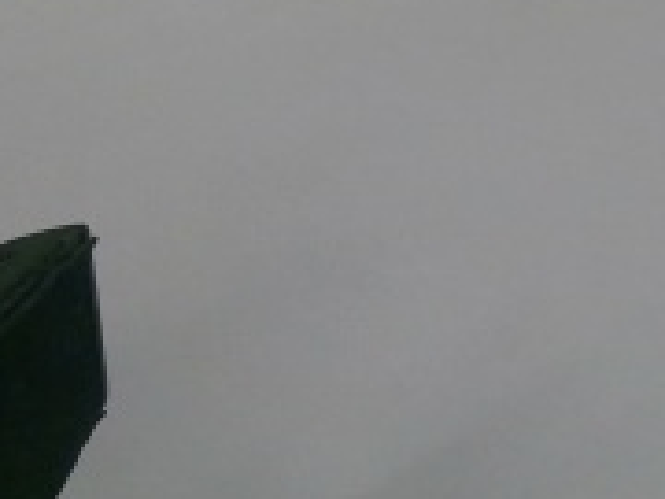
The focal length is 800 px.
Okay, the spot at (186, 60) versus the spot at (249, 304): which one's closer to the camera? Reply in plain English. Closer: the spot at (249, 304)
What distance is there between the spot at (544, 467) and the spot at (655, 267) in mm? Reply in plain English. 76 mm or so.
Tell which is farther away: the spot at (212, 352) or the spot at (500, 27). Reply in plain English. That would be the spot at (500, 27).
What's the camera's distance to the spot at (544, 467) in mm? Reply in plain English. Maybe 177 mm.
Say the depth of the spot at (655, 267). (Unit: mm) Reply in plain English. Depth: 221 mm.
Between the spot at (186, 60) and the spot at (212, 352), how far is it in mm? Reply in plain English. Just about 132 mm.
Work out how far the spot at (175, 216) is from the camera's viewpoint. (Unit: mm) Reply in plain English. The depth is 232 mm.
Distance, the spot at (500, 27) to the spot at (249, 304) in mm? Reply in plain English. Roughly 171 mm in a straight line.
